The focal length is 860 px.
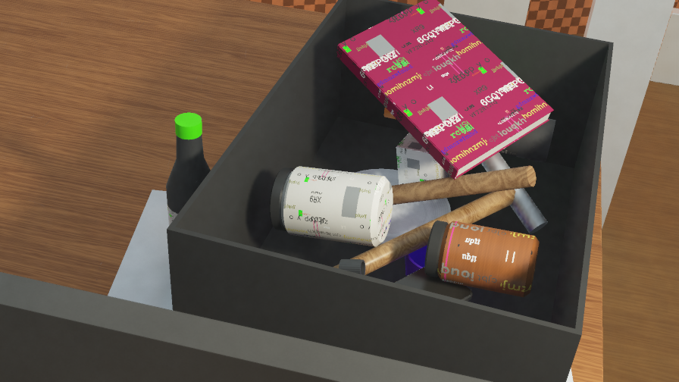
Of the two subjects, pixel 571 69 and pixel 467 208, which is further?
pixel 571 69

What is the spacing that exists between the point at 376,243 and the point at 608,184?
1.796 meters

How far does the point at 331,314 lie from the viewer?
83.9cm

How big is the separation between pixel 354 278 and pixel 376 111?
635mm

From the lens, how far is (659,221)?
9.213 ft

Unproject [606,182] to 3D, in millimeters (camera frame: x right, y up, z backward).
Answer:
(811, 26, -2621)

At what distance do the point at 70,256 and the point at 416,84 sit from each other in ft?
1.639

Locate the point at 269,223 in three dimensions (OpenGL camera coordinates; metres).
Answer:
(-0.095, -0.044, -1.171)

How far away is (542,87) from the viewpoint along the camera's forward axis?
1.290 m

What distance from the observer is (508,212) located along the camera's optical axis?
1.251 meters

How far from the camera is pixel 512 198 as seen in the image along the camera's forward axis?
1.083m

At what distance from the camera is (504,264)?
3.053ft

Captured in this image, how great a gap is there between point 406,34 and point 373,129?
0.915 ft

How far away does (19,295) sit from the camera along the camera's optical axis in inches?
16.55

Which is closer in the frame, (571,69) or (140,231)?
(140,231)

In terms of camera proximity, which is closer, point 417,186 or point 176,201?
point 176,201

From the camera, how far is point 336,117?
141.6 cm

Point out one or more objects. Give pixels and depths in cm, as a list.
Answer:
- book (444, 86): 110.5 cm
- cap (353, 265): 96.6 cm
- jar (482, 257): 93.7 cm
